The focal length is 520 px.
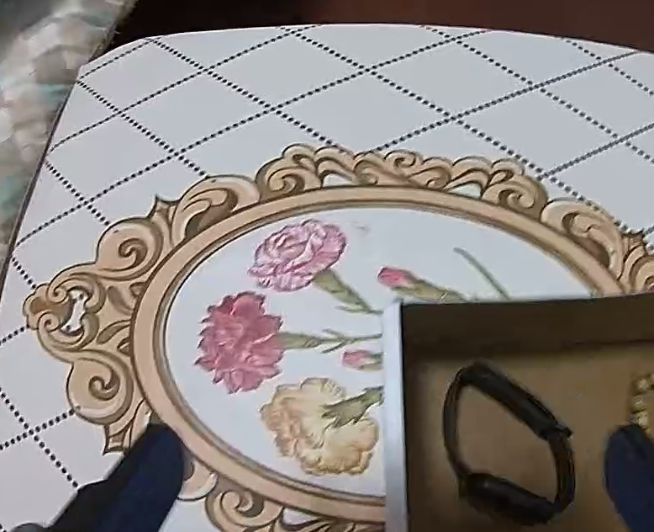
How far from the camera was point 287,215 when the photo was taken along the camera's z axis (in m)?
0.270

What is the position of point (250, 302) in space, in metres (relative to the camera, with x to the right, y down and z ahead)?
(-0.038, 0.018, 0.254)

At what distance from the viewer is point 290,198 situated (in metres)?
0.274

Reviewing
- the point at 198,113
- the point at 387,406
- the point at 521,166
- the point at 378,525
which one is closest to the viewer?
the point at 387,406

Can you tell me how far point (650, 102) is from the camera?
0.282m

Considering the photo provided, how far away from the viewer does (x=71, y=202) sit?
0.947 ft

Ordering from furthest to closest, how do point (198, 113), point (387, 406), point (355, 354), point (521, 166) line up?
1. point (198, 113)
2. point (521, 166)
3. point (355, 354)
4. point (387, 406)

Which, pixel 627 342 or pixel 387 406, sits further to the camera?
pixel 627 342

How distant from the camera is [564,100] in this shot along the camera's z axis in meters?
0.286

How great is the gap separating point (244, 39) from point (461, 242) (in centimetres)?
20.3

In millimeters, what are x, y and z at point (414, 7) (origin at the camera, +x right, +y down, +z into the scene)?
(166, -533, 957)

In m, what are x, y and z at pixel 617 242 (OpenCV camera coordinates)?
(0.156, -0.013, 0.247)

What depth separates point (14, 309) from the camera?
0.265 metres

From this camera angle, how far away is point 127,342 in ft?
0.825

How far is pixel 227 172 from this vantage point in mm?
284

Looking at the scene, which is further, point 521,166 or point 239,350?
point 521,166

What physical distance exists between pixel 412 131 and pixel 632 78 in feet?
0.544

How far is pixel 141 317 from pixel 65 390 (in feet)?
0.193

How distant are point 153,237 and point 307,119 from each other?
111mm

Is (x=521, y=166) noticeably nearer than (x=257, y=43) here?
Yes

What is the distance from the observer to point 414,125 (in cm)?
28.6

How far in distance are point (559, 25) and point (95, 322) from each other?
3.413 ft

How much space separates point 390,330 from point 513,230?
0.401 feet
